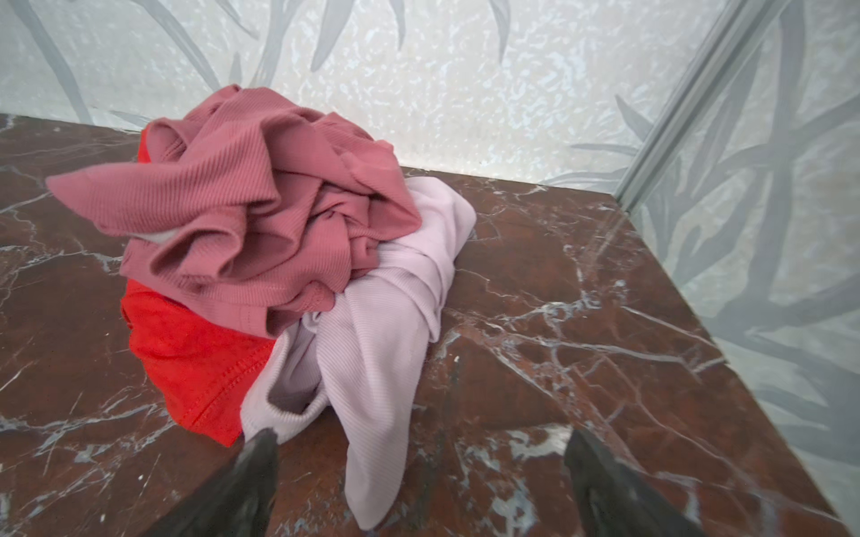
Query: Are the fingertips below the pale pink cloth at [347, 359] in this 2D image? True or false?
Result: True.
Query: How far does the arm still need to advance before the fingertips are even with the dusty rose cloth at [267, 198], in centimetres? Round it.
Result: 9 cm.
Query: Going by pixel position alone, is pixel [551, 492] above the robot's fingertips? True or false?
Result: False.
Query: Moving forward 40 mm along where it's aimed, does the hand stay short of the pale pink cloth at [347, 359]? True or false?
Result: True.
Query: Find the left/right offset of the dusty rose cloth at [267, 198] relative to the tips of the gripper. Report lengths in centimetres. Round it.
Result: Left by 7 cm.
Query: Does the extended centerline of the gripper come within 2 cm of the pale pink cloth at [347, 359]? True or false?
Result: False.
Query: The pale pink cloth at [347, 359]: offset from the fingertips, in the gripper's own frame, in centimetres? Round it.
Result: Left by 4 cm, down by 3 cm and forward by 7 cm.
